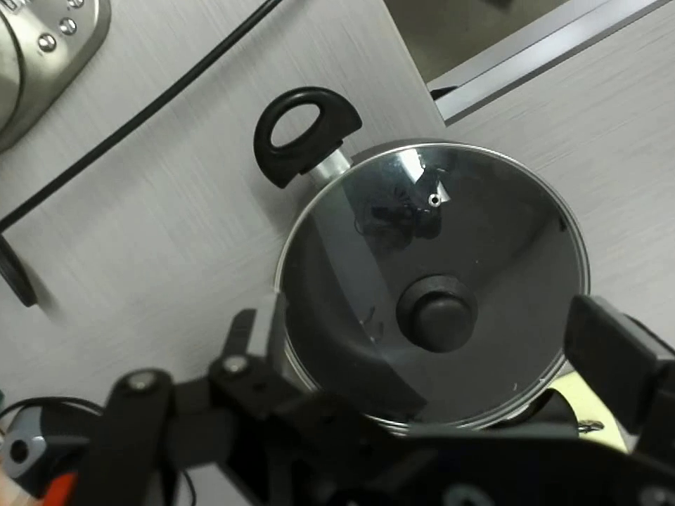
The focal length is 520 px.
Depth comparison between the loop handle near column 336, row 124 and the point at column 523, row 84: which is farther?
The point at column 523, row 84, I'd say.
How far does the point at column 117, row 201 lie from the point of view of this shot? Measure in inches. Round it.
Somewhere near 20in.
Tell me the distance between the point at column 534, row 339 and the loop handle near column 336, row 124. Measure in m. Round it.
Close to 0.24m.
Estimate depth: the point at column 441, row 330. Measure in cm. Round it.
Its depth is about 37cm.
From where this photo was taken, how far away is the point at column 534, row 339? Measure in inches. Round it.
17in or so.
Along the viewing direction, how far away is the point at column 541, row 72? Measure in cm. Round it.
About 47cm.
